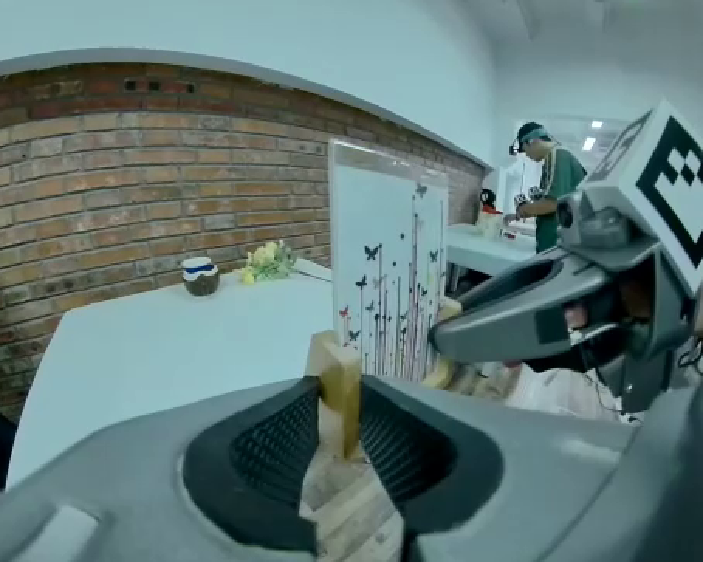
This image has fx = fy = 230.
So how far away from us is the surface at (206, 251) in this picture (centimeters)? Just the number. 73.5
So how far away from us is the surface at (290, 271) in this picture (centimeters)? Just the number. 70.3
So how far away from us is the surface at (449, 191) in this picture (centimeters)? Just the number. 190.5
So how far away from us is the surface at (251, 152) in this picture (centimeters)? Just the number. 73.5
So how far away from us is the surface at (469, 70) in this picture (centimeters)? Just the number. 145.1
